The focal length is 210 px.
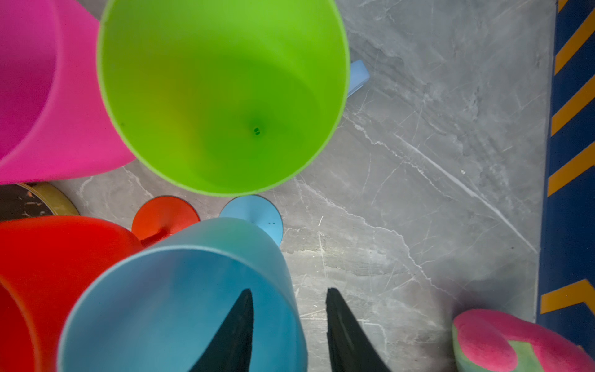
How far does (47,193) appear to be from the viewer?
211 mm

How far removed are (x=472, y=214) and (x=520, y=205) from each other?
6.4 centimetres

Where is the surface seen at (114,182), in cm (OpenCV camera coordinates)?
(-19.3, 0.1, 22.8)

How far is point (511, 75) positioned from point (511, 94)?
2.1 centimetres

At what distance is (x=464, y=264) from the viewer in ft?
0.843

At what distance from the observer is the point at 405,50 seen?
0.795 feet

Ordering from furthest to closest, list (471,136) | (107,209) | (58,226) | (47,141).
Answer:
(471,136), (107,209), (58,226), (47,141)

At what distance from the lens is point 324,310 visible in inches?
9.78

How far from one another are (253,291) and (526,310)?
356 mm

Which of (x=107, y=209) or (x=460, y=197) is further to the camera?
(x=460, y=197)

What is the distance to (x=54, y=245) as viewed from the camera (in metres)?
0.099

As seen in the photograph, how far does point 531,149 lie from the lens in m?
0.257

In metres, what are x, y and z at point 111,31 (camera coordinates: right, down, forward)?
(-0.059, -0.046, 0.069)

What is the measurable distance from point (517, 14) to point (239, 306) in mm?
408

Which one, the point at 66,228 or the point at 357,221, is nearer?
the point at 66,228

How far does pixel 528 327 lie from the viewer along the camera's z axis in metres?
0.217

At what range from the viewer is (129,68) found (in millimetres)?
76
